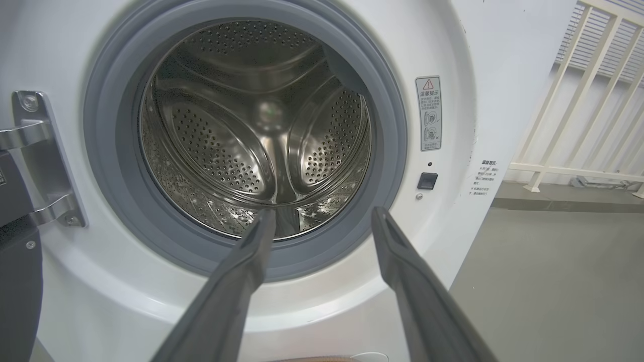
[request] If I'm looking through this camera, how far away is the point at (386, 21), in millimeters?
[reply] 206 millimeters from the camera.
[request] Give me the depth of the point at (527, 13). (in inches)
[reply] That's 7.6 inches.
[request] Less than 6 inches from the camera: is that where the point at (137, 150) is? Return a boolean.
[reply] False
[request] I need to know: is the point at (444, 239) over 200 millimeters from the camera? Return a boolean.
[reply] True
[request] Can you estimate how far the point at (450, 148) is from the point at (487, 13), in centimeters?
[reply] Roughly 12.5 centimeters in a straight line.
